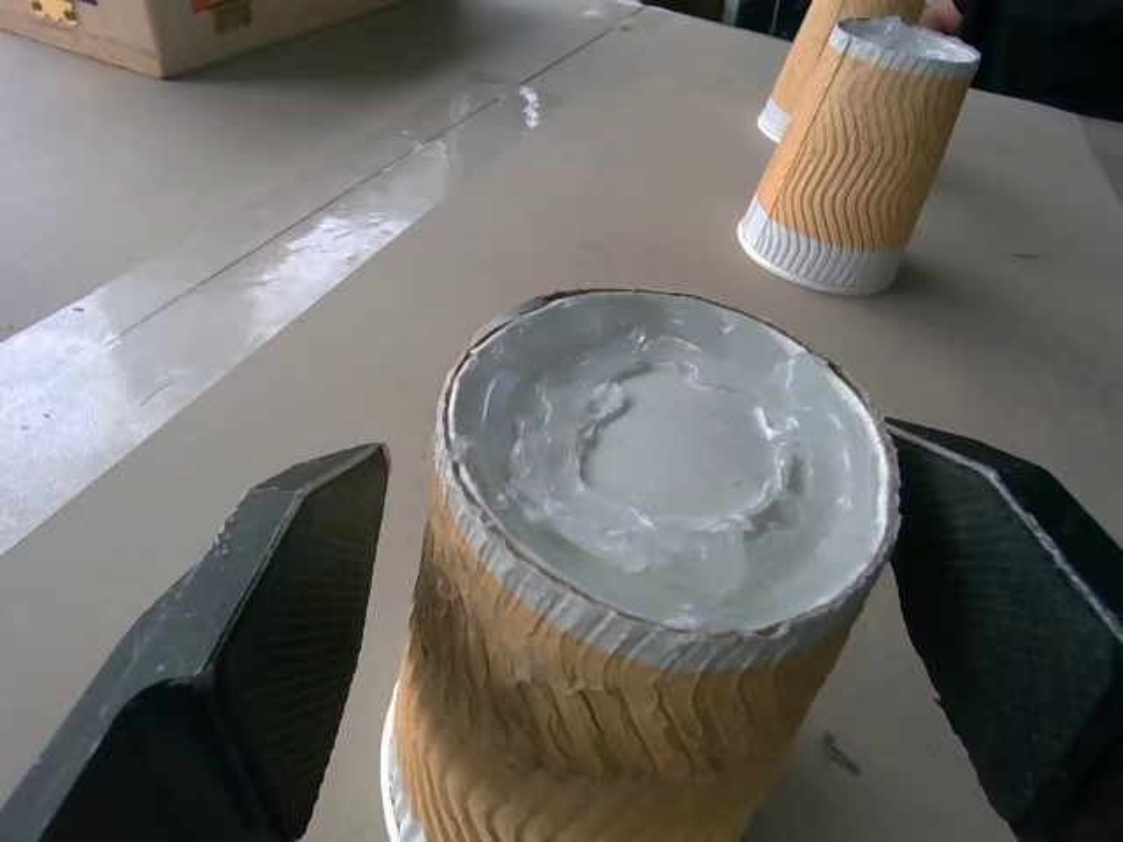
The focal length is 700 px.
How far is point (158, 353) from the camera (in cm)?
19.8
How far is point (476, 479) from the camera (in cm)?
7.0
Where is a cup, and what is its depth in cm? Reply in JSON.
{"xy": [829, 223], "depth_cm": 26.6}
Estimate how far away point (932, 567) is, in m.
0.08
